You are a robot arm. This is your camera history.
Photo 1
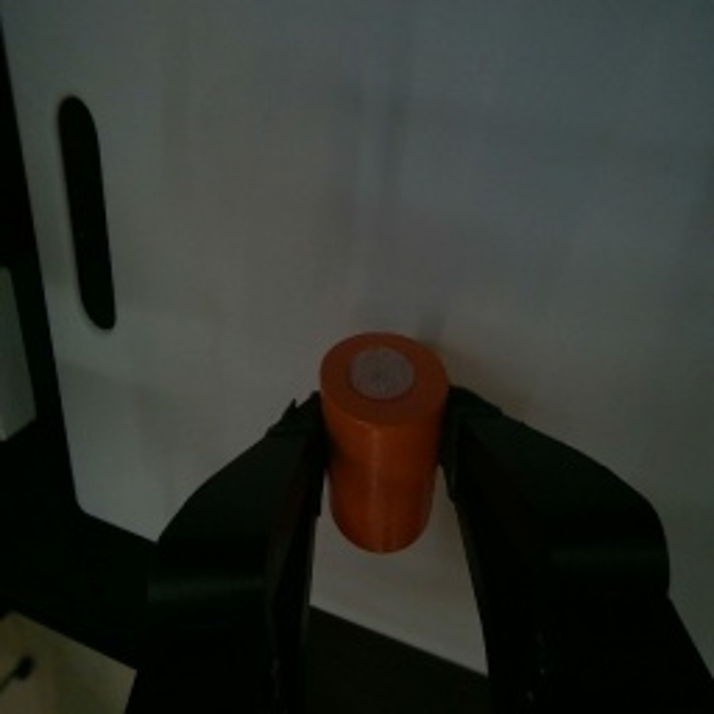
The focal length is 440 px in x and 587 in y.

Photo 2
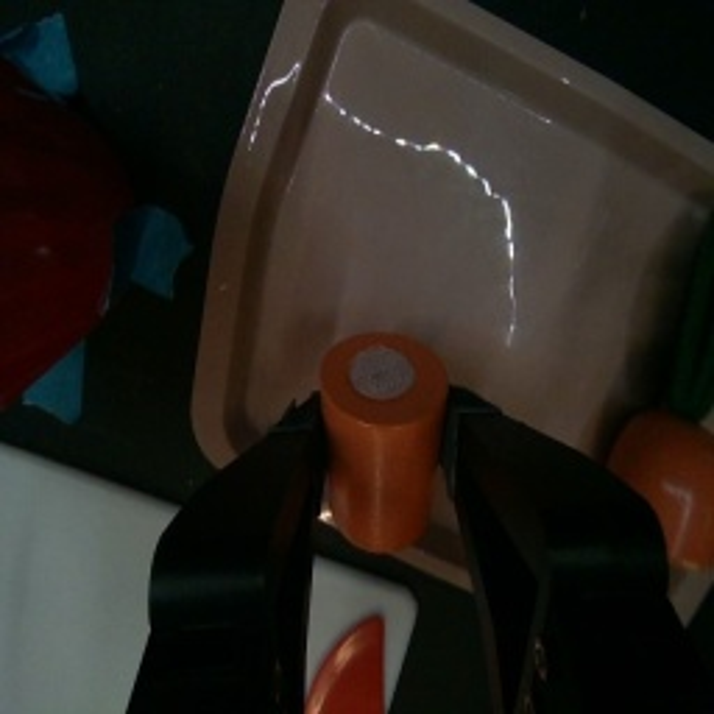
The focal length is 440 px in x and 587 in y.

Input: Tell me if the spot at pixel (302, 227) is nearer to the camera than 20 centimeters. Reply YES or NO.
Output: YES
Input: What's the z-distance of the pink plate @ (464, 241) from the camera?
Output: About 15.8 centimeters from the camera.
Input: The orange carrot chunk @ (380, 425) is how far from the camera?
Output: 11.1 centimeters, roughly.
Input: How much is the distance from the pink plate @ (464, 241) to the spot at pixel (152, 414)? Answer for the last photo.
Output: 12.9 centimeters or so.
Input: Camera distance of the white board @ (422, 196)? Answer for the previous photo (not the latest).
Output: Roughly 15.5 centimeters.
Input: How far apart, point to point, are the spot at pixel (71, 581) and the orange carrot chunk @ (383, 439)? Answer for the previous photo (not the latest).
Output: roughly 28.5 centimeters
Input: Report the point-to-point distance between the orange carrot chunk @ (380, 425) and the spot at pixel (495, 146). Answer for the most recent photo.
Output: ~9.0 centimeters
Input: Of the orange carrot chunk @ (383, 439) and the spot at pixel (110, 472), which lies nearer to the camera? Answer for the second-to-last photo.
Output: The orange carrot chunk @ (383, 439), I think.
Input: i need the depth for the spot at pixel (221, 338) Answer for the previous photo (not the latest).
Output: The depth is 19.8 centimeters.
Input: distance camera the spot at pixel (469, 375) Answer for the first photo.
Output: 16.8 centimeters.
